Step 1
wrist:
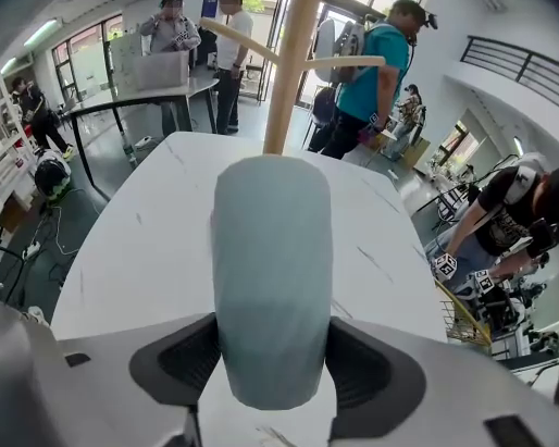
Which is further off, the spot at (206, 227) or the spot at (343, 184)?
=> spot at (343, 184)
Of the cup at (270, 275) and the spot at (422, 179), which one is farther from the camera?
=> spot at (422, 179)
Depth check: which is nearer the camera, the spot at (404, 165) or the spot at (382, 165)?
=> spot at (382, 165)
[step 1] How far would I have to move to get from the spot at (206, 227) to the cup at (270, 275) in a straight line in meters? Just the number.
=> 0.226
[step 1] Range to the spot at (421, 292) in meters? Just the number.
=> 0.263
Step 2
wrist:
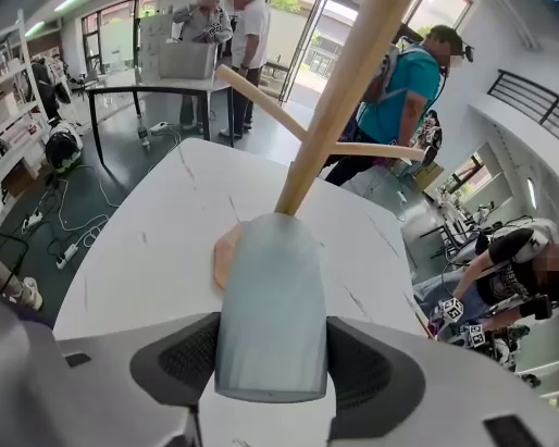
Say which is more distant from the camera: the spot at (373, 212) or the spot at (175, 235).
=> spot at (373, 212)
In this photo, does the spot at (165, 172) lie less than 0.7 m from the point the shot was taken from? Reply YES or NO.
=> YES
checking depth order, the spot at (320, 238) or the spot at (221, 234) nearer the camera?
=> spot at (221, 234)
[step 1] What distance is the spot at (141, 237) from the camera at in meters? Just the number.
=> 0.217
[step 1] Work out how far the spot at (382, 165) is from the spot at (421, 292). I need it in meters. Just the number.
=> 3.239
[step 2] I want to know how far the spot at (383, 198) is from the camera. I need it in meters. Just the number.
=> 2.317
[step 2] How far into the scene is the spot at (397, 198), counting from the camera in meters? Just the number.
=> 2.525
